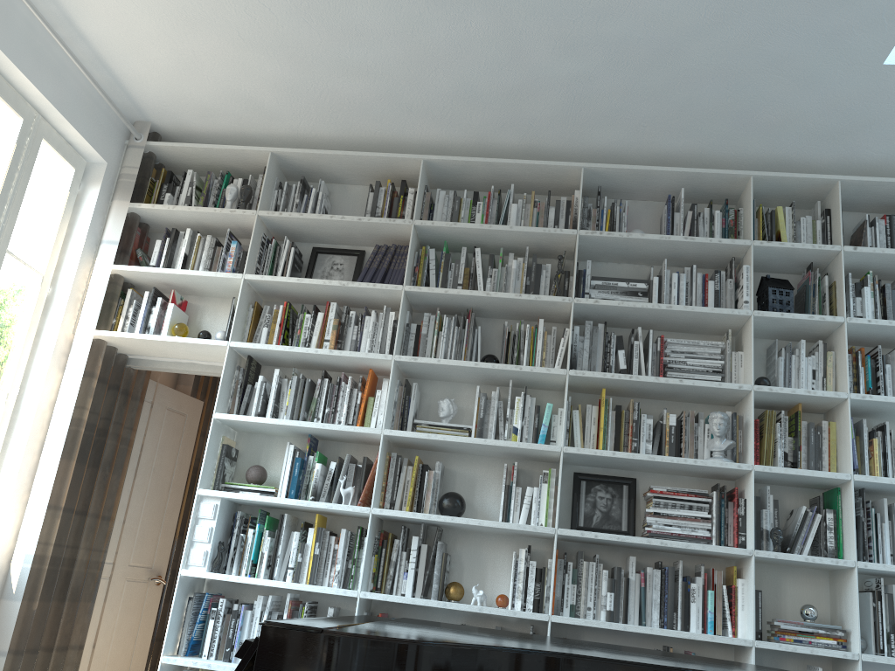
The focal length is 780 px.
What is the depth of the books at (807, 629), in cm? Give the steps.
Edges: (769, 624), (845, 633)
True size: about 33.0 cm
Size in the image = sqrt((845 - 769)^2 + (633 - 624)^2) = 77 px
Depth = focal length * true size / size in the image = 780 * 33.0 / 77 = 334.3 cm
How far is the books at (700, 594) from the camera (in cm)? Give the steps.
Edges: (700, 563), (703, 633)
True size: about 31.2 cm
Size in the image = sqrt((703 - 700)^2 + (633 - 563)^2) = 70 px
Depth = focal length * true size / size in the image = 780 * 31.2 / 70 = 347.7 cm
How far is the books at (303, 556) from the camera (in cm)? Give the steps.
Edges: (307, 522), (297, 582)
True size: about 29.4 cm
Size in the image = sqrt((307 - 297)^2 + (582 - 522)^2) = 61 px
Depth = focal length * true size / size in the image = 780 * 29.4 / 61 = 375.9 cm
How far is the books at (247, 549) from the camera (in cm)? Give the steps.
Edges: (255, 516), (242, 576)
True size: about 29.2 cm
Size in the image = sqrt((255 - 242)^2 + (576 - 516)^2) = 61 px
Depth = focal length * true size / size in the image = 780 * 29.2 / 61 = 373.4 cm
